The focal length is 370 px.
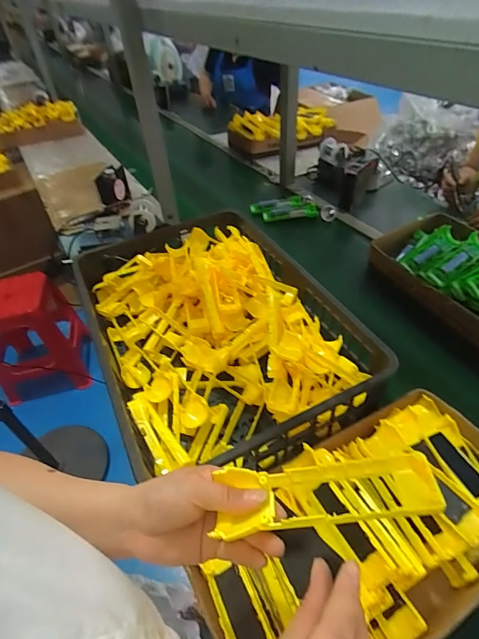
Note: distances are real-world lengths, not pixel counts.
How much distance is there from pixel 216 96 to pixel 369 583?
2.52 meters

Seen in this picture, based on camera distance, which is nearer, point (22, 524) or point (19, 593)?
point (19, 593)

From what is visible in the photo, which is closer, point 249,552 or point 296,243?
point 249,552

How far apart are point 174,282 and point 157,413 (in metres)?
0.31

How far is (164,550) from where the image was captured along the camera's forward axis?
0.29 meters

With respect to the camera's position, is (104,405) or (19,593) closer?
(19,593)

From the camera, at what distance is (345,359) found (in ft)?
2.08

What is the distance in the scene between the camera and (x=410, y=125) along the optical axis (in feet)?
5.12

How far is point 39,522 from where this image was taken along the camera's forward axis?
0.26m

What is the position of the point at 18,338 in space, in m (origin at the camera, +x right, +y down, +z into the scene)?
(-1.169, 0.102, 1.962)

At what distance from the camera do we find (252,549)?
28.2 cm

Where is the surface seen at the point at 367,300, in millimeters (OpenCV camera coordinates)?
(305, -46, 885)

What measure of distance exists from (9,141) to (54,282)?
964 millimetres

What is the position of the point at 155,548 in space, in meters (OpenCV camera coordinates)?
(-0.066, 0.178, 0.289)

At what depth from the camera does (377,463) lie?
11.27 inches

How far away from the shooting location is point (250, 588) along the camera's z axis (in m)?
0.41

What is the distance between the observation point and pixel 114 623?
0.778ft

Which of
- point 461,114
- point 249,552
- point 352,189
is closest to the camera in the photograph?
point 249,552

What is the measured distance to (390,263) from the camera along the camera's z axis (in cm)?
84.4

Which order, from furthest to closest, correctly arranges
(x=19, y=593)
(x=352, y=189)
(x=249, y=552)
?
(x=352, y=189) > (x=249, y=552) > (x=19, y=593)

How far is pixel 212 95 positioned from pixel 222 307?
2.13 meters

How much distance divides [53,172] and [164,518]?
1947mm

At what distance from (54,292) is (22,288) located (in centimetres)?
13.5
